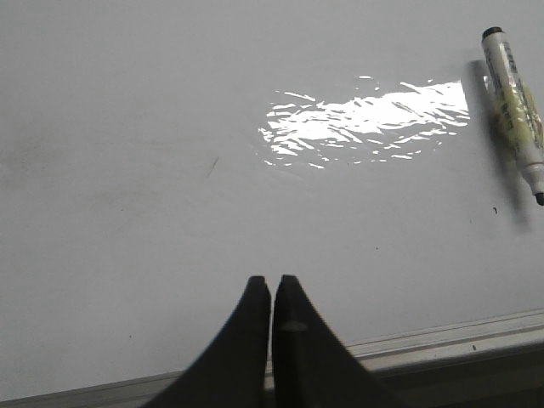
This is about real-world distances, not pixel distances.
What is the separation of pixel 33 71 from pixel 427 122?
0.288 m

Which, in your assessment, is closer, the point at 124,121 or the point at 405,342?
the point at 405,342

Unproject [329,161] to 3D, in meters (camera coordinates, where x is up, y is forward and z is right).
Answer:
(0.017, 0.284, 0.039)

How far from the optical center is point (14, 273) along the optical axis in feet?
0.855

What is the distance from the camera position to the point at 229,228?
0.269 metres

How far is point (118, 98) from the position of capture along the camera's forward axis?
1.001 ft

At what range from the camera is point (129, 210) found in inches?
10.79

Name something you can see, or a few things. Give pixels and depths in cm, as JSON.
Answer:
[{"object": "marker", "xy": [513, 111], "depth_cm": 27.2}]

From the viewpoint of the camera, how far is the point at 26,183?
282 mm

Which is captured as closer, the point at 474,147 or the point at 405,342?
the point at 405,342

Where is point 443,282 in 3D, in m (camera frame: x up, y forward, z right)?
(-0.057, 0.251, 0.101)

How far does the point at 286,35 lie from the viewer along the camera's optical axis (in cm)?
32.2

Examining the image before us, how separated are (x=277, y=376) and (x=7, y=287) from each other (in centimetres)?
23.0

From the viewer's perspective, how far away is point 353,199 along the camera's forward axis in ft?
0.896

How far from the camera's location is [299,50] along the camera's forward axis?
1.039 feet

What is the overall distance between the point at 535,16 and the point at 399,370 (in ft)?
0.905

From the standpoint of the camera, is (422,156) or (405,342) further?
(422,156)

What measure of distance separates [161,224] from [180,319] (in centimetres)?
6.0
